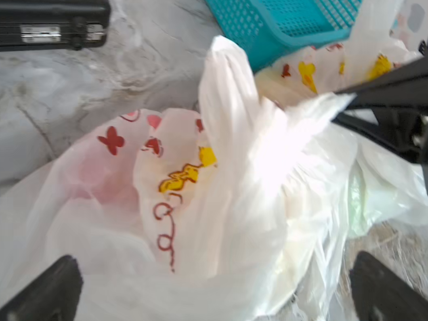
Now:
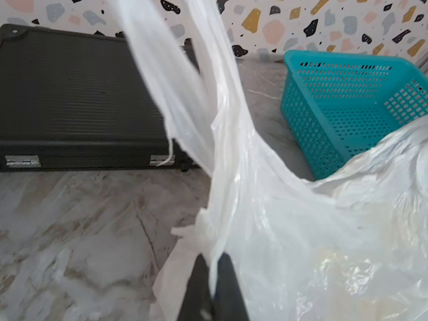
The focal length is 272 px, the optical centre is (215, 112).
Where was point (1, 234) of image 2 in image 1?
out of view
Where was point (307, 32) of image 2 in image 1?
out of view
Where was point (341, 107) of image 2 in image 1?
out of view
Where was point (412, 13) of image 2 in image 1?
out of view
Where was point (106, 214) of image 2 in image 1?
out of view
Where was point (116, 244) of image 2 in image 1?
out of view
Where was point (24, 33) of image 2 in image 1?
out of view
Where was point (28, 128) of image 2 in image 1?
out of view
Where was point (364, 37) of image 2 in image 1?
out of view
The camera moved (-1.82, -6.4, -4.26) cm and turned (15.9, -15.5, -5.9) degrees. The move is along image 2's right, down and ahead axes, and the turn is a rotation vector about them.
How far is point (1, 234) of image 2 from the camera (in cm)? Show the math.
In image 1: out of view, so can't triangulate
Estimated depth ≈ 28.8 cm
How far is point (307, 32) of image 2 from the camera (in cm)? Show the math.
In image 1: out of view, so can't triangulate
Estimated depth ≈ 62.0 cm
